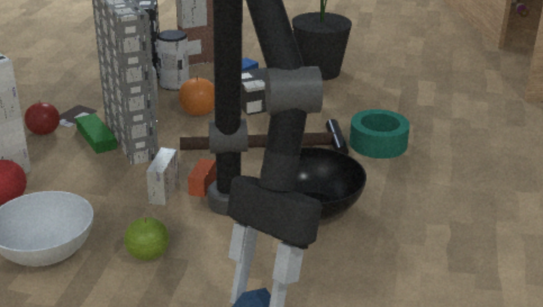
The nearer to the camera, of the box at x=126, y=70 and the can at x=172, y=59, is the box.
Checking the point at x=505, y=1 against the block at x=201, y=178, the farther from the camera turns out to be the point at x=505, y=1.
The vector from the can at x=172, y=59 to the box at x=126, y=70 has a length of 1 ft.
